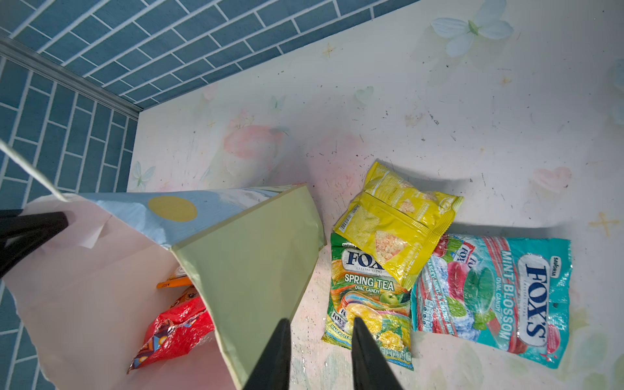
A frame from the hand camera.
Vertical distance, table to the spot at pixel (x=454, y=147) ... 0 inches
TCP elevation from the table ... 11 inches
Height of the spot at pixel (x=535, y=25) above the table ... 0 inches
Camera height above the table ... 15 inches
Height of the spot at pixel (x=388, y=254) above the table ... 2 inches
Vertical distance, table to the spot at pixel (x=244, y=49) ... 1 inch
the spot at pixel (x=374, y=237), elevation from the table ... 2 inches
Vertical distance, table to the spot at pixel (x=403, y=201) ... 2 inches
